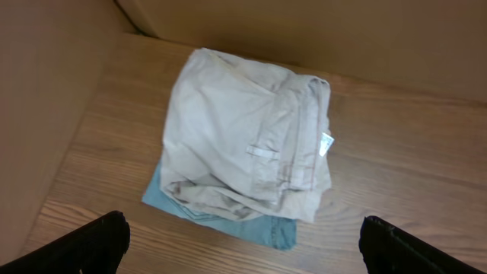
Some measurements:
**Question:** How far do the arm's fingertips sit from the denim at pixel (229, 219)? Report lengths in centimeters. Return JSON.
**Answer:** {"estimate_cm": 31.1}

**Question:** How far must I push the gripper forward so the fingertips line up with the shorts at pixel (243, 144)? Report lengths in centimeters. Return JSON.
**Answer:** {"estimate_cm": 28.3}

